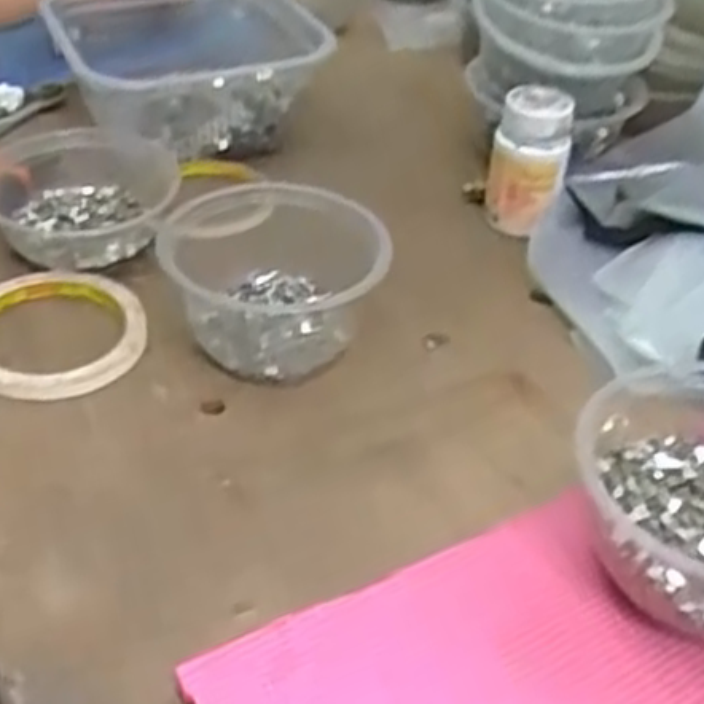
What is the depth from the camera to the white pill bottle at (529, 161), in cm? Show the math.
Opposite edges: (541, 84), (516, 237)
Real span across the line of sight ≈ 9.4 cm
Apparent span = √((541 - 516)² + (237 - 84)²) = 155 px
Focal length ≈ 1080 px
Distance from the camera = focal length × real span / apparent span = 1080 × 9.4 / 155 = 65.5 cm
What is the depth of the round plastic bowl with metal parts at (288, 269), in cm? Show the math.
Opposite edges: (155, 254), (393, 254)
Real span across the line of sight ≈ 12.8 cm
Apparent span = 393 - 155 = 238 px
Distance from the camera = focal length × real span / apparent span = 1080 × 12.8 / 238 = 58.1 cm
